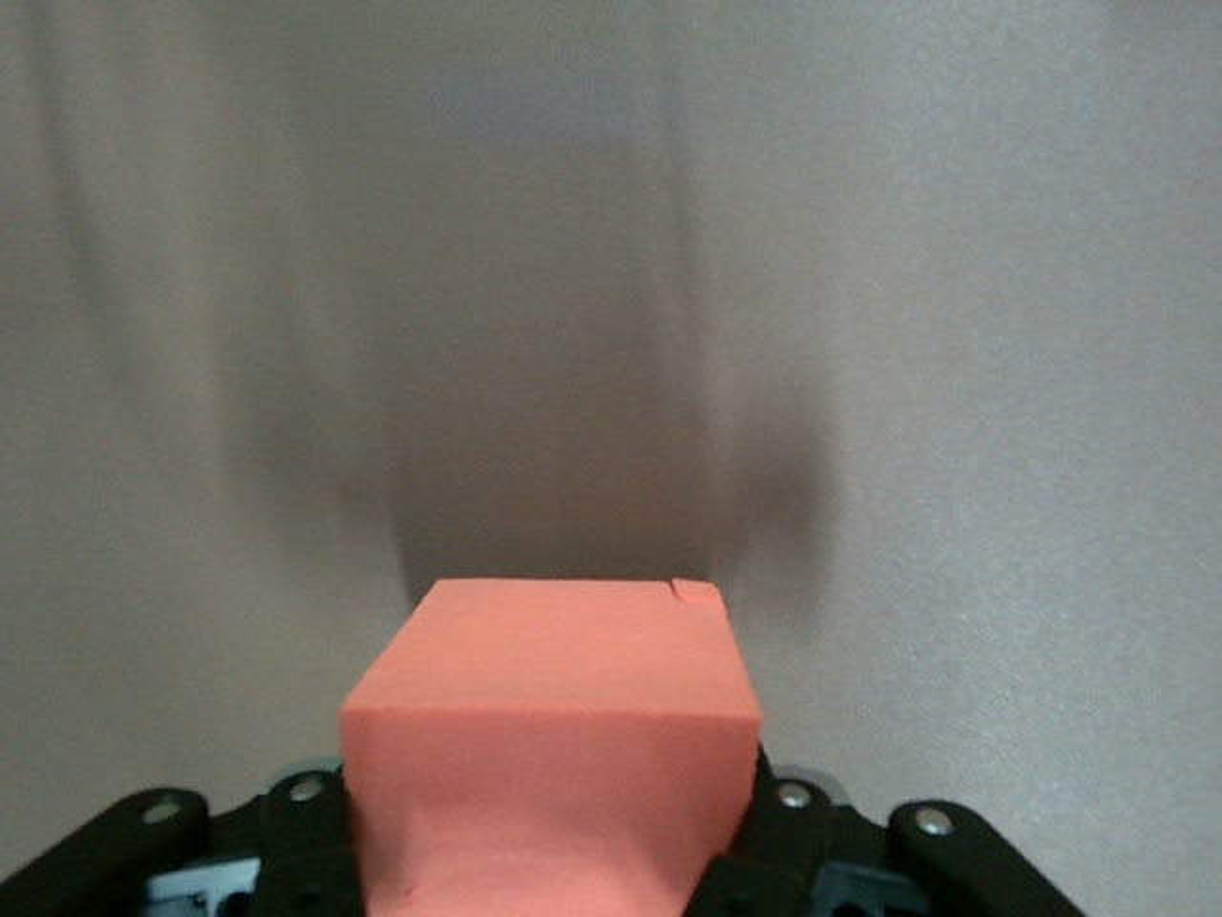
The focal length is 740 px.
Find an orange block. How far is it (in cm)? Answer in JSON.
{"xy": [548, 736], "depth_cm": 10.7}
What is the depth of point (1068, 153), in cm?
14.1
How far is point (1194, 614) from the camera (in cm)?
15.2
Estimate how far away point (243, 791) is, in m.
0.217
